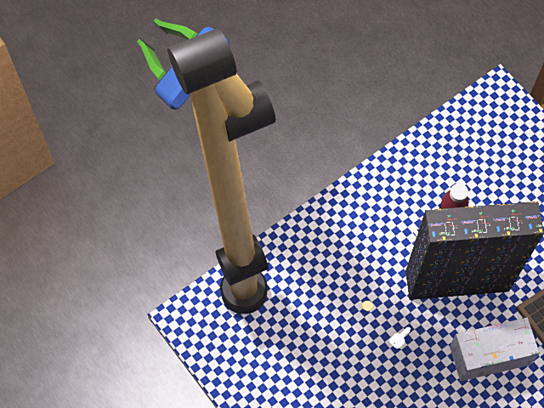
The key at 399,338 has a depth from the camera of 2.06 m.
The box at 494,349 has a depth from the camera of 1.97 m.
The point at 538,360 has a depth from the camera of 2.05 m.
